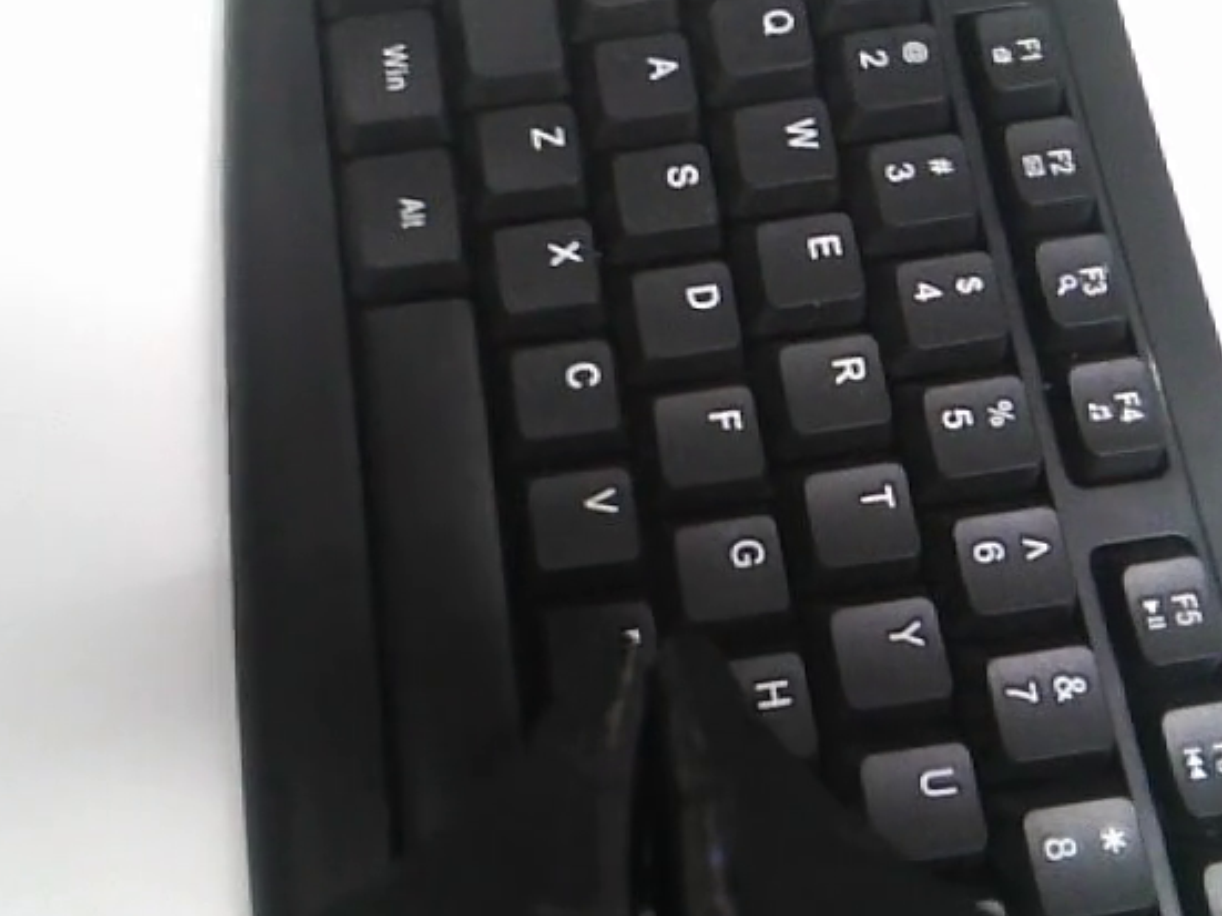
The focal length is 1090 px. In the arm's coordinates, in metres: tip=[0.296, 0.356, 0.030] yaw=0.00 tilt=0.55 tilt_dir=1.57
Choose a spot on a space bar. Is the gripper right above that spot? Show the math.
Space bar: at (435, 489)
Going straight down, the gripper lands at: (645, 757)
Error right in the picture ≈ -0.029 m
Error up in the picture ≈ 0.035 m
Picture right, in the arm's axes = (cos(yaw), sin(yaw)) = (cos(0.00), sin(0.00)) = (1.000, 0.000)
Picture up, in the arm's axes = (-sin(yaw), cos(yaw)) = (0.000, 1.000)
Move = error right × picture right + error up × picture up = -0.029 × (1.000, 0.000) + 0.035 × (0.000, 1.000) = (-0.029, 0.035) m
Target = tip + move = (0.296, 0.356) + (-0.029, 0.035) = (0.267, 0.391) m
Distance to move = √((-0.029)² + 0.035²) = 0.045 m
Lined up (within 0.02 m)? 0.045 ≥ 0.02, so no
